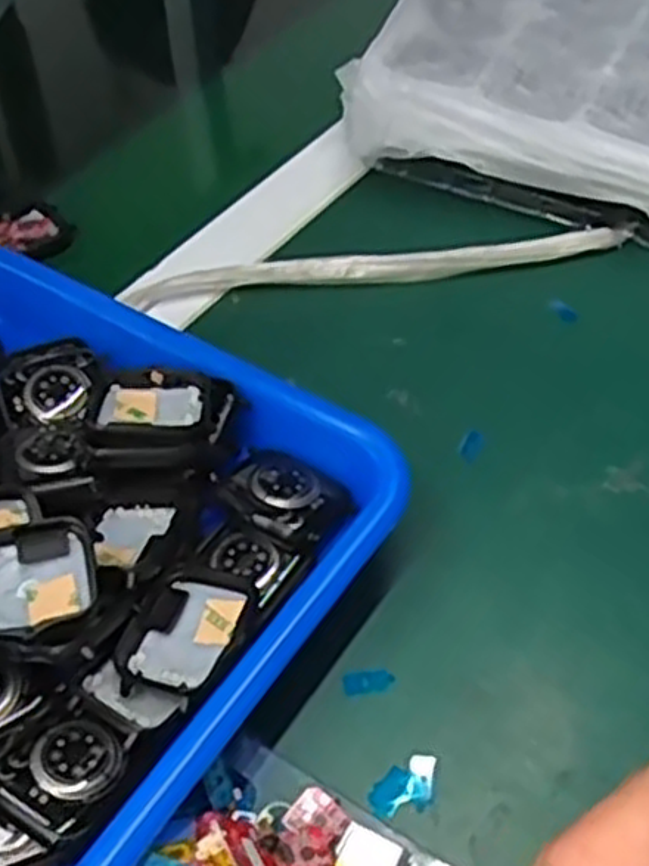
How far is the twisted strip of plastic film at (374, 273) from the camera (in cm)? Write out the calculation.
Endpoints: (127, 292), (621, 244)
Real size ~ 22.8 cm
Size in pixels = sqrt((621 - 127)**2 + (292 - 244)**2) = 496 px
Focal length ~ 960 px
Depth = focal length * real size / size in pixels = 960 * 22.8 / 496 = 44.1 cm
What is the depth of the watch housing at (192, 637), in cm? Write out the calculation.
Endpoints: (220, 572), (128, 686)
Real size ~ 4.5 cm
Size in pixels = sqrt((220 - 128)**2 + (686 - 572)**2) = 146 px
Depth = focal length * real size / size in pixels = 960 * 4.5 / 146 = 29.6 cm
